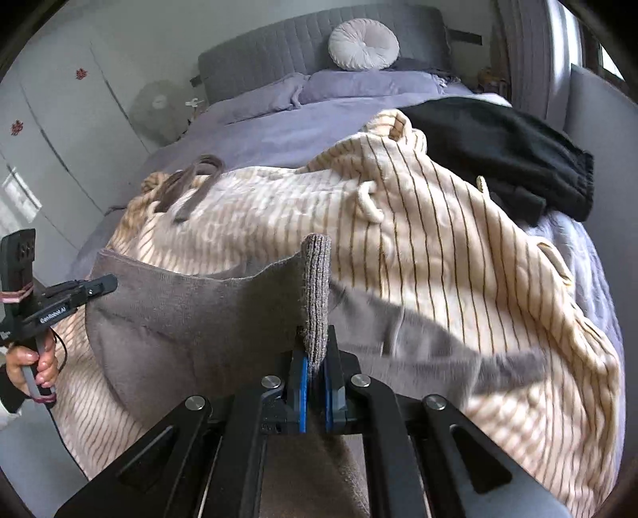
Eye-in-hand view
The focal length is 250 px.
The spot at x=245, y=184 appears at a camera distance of fifty centimetres.
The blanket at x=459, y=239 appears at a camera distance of twenty-six centimetres.
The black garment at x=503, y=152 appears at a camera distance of thirty centimetres.
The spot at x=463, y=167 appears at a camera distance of thirty-four centimetres.
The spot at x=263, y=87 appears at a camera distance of one hundred seventeen centimetres.
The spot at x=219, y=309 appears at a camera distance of sixteen centimetres.
